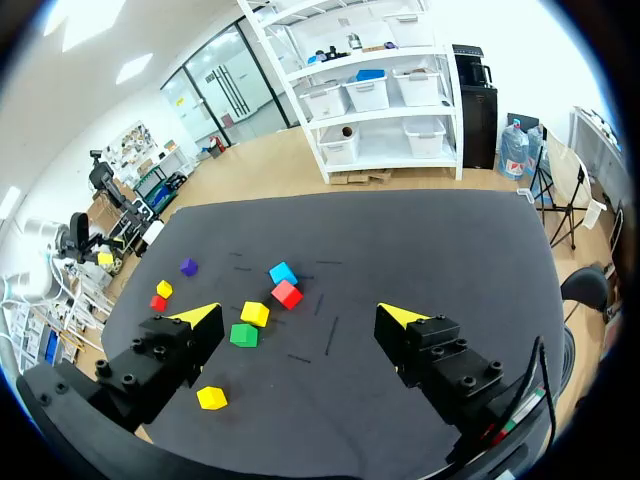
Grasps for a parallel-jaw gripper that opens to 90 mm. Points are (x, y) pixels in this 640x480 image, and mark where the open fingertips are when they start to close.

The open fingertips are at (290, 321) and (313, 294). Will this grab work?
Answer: No

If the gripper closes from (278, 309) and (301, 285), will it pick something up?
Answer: Yes

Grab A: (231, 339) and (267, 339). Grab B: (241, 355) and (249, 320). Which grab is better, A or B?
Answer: A

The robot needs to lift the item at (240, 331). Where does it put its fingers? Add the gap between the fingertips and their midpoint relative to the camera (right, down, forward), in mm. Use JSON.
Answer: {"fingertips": [[240, 322], [258, 355]], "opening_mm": 72, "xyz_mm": [-90, 163, 293]}

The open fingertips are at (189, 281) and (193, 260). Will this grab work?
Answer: Yes

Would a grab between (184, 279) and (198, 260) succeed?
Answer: Yes

